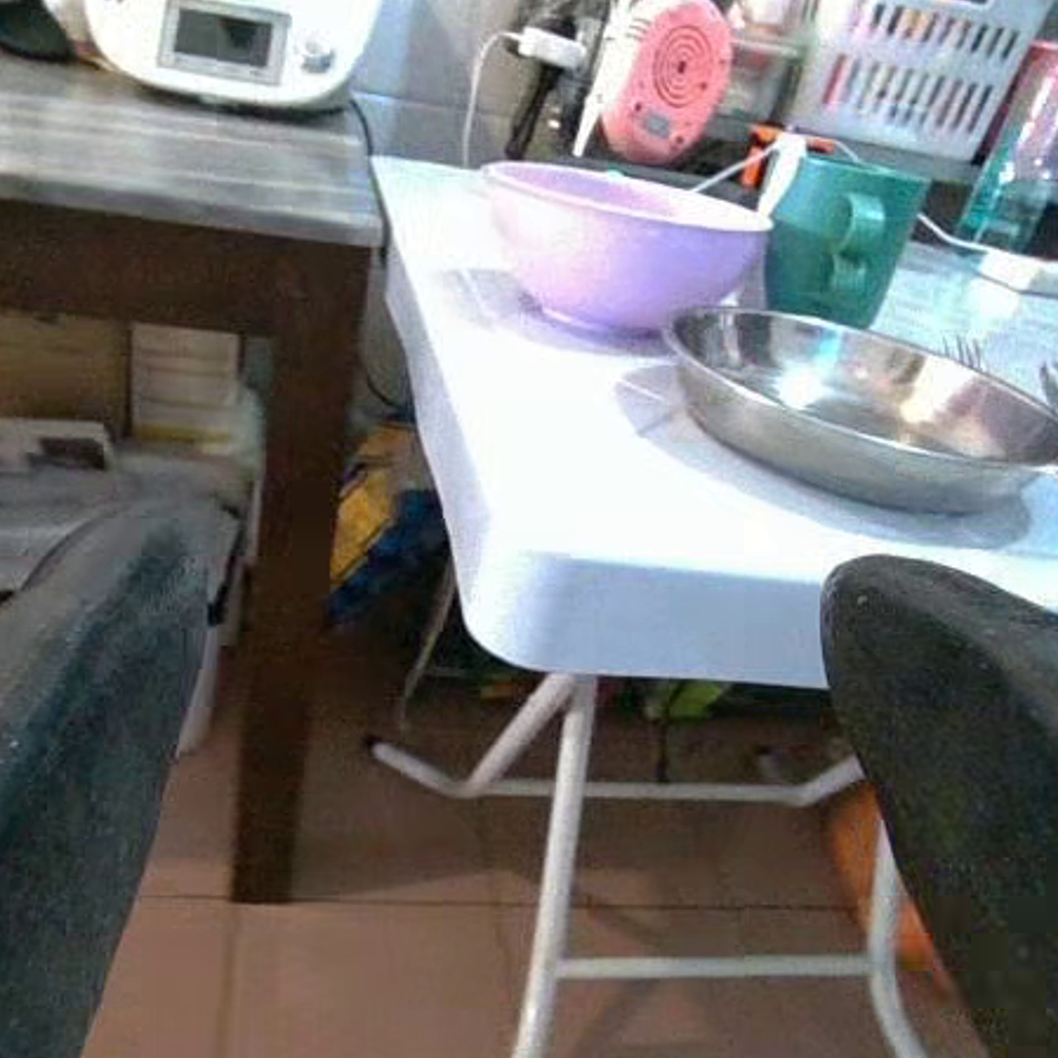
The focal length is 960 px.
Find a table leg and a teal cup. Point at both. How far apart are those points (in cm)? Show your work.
Table leg: at (319, 283), depth ≈ 66.0 cm
Teal cup: at (844, 222), depth ≈ 47.0 cm
Offset across the image ≈ 28.4 cm
Depth offset = 66.0 − 47.0 = 19.0 cm
Total distance = √(offset across the image² + depth offset²) = √(28.4² + 19.0²) = 34.2 cm
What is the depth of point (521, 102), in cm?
115.7
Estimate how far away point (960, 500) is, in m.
0.33
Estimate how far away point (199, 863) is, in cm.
99.7
